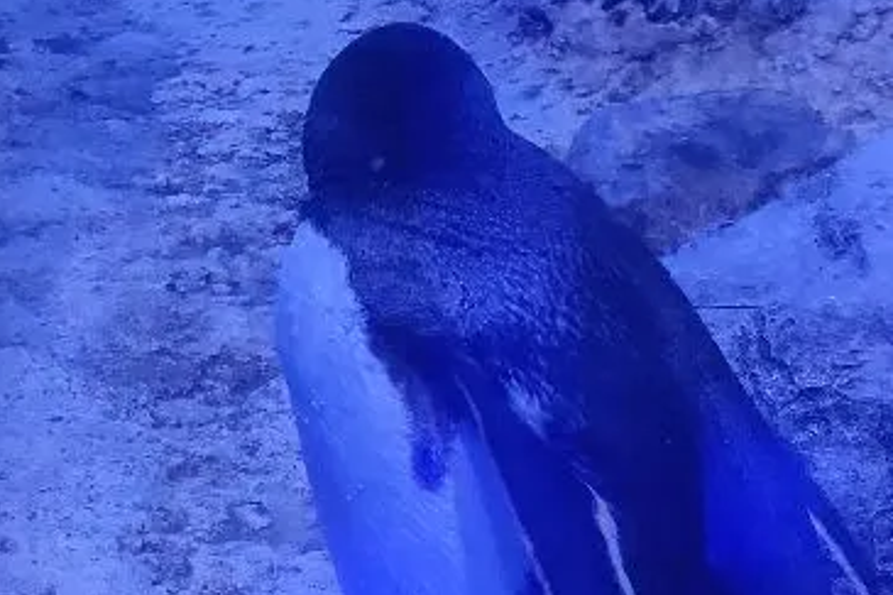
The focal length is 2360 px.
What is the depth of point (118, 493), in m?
1.866
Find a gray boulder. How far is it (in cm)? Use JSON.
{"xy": [698, 157], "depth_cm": 219.6}
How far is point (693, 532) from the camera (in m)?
1.298
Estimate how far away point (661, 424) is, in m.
1.304
